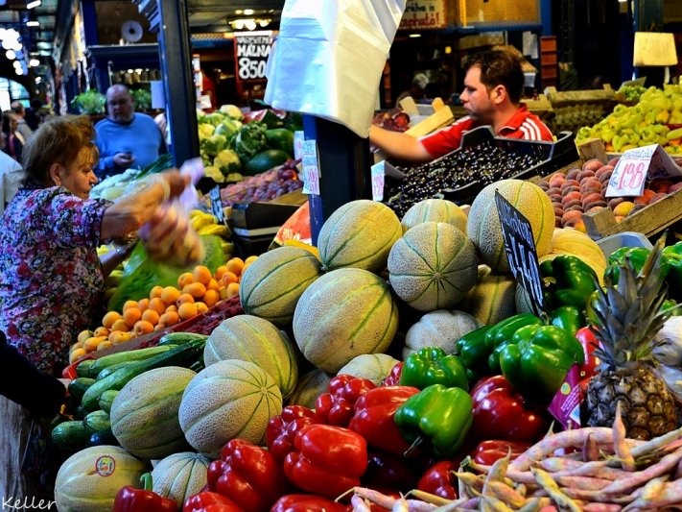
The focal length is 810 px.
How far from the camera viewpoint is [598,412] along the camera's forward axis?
1319 millimetres

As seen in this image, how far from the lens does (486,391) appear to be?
1.66 metres

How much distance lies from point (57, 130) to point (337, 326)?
7.20ft

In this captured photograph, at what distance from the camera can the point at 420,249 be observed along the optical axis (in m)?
2.24

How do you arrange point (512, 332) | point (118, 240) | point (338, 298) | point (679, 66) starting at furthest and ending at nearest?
point (679, 66), point (118, 240), point (338, 298), point (512, 332)

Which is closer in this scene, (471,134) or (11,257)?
(11,257)

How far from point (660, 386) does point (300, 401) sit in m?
1.20

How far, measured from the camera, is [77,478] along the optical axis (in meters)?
2.20

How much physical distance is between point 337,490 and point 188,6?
469 centimetres

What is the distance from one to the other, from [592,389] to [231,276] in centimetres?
288

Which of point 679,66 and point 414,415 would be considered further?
point 679,66

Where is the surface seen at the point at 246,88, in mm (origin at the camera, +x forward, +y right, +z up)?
(12461, -1441, 2559)

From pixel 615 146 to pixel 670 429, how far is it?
14.8 feet

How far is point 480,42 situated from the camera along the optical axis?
1312 cm

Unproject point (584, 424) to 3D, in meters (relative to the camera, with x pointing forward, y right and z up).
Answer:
(1.38, 0.41, -0.29)

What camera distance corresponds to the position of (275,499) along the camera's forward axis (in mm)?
1636

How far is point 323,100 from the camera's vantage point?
9.58ft

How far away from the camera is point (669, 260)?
2.09 m

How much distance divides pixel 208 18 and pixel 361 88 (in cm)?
849

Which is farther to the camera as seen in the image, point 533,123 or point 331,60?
point 533,123

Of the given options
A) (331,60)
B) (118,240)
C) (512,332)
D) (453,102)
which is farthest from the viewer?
(453,102)

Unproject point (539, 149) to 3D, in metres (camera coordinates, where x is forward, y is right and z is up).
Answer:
(4.32, 1.06, 0.57)

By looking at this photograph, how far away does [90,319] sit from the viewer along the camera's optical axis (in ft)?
13.4
